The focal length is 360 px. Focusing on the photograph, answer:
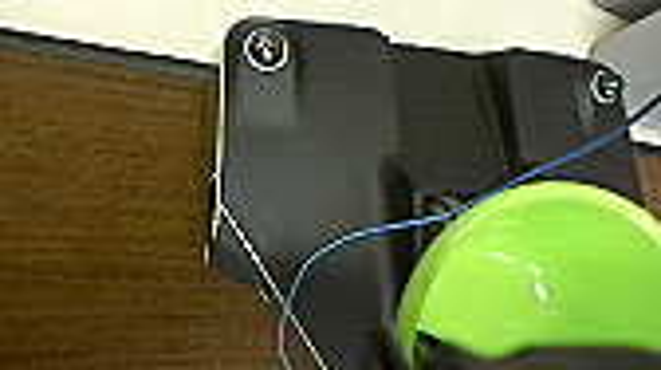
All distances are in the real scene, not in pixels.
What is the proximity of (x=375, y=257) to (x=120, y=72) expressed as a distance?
536 mm

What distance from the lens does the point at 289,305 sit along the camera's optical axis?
38.4cm

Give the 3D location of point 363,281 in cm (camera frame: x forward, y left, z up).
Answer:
(40.8, -3.8, -11.0)

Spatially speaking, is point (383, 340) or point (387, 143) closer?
point (383, 340)

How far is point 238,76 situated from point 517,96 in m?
0.410

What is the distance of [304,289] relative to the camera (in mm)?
394

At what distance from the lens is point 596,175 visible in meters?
0.550

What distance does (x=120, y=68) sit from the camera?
24.79 inches

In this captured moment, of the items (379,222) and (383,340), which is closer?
(383,340)

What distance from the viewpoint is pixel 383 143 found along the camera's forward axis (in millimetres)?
457

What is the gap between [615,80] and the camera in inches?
22.55

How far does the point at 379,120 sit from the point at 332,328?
0.260 m

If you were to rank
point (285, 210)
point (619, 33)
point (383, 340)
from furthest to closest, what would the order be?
point (619, 33) > point (285, 210) > point (383, 340)

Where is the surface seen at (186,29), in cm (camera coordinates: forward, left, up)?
(64.7, 26.0, 28.3)

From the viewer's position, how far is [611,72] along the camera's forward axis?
576 mm

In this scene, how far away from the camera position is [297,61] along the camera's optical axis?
0.458 metres

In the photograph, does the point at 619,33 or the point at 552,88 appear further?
the point at 619,33

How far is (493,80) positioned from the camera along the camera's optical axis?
22.32 inches

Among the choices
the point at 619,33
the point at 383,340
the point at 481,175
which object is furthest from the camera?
the point at 619,33

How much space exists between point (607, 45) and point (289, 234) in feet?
3.162

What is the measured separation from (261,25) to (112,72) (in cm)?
33.7

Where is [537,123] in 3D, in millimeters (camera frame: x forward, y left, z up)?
(541, -313, 93)

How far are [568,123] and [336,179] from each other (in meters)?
0.394
